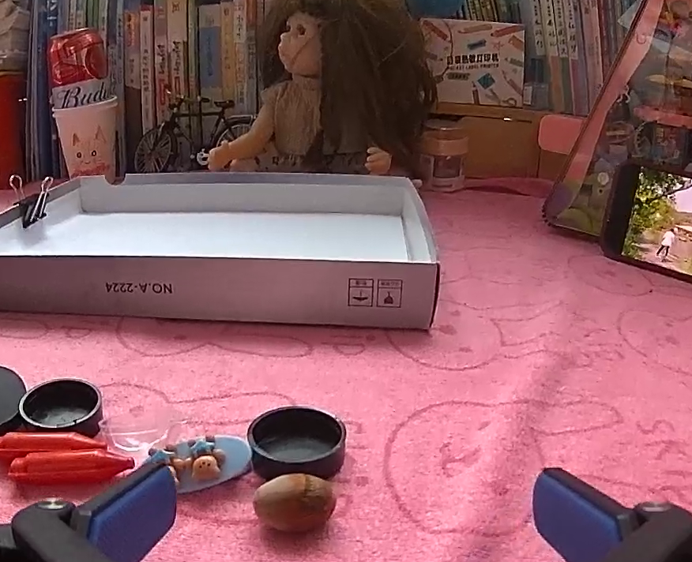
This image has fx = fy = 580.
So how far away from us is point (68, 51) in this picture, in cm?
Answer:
56.1 cm
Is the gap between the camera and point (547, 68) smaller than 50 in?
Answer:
yes
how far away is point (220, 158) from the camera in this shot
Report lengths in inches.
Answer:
21.7 in
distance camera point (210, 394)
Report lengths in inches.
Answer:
9.3 in
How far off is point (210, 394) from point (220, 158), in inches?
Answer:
14.2 in
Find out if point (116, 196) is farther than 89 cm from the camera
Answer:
no
